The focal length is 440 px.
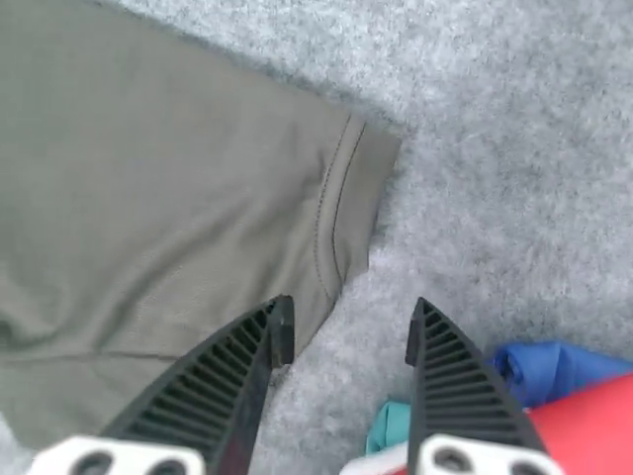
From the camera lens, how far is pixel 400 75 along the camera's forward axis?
7.97 inches

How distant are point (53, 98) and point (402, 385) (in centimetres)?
21.6

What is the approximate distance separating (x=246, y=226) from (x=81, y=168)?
7.7 centimetres

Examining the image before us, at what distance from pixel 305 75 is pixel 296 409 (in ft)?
0.55

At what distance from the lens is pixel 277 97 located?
201 mm

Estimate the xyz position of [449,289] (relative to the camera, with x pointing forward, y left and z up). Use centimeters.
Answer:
(22.8, -6.3, -2.6)

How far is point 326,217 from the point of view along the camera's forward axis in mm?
215

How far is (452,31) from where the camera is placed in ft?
0.66

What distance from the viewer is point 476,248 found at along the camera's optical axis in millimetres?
223

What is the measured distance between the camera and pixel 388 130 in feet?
0.68

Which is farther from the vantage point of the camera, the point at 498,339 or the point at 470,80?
the point at 498,339

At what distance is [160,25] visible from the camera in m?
0.19

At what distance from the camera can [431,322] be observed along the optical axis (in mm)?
122

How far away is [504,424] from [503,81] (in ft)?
0.56

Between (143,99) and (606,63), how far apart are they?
21.2cm

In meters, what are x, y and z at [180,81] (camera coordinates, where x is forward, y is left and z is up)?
(0.197, 0.064, 0.069)

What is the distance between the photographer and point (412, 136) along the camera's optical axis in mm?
209

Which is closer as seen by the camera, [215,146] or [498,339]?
[215,146]

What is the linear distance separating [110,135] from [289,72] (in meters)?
0.09

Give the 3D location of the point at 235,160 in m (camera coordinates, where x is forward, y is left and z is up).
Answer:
(0.206, 0.042, 0.036)

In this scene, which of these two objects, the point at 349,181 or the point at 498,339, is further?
the point at 498,339
